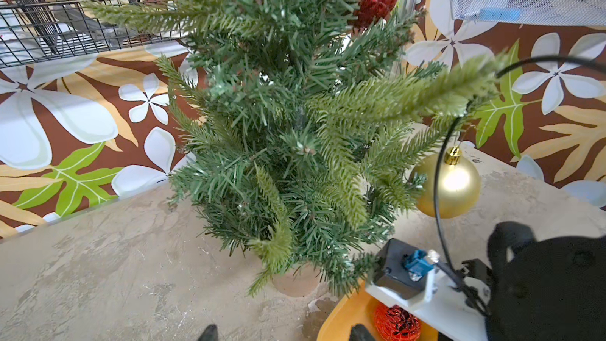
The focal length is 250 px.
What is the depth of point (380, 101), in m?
0.156
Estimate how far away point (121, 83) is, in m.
0.466
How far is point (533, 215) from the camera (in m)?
0.479
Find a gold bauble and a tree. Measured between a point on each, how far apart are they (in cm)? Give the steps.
Gold bauble: pixel (459, 186), depth ≈ 21.5 cm
Tree: pixel (298, 186), depth ≈ 19.9 cm
Difference across the image ≈ 13.7 cm
Depth difference = 21.5 − 19.9 = 1.6 cm
Total distance = √(difference across the image² + depth difference²) = √(13.7² + 1.6²) = 13.8 cm
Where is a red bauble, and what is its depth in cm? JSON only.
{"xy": [396, 324], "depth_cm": 30.2}
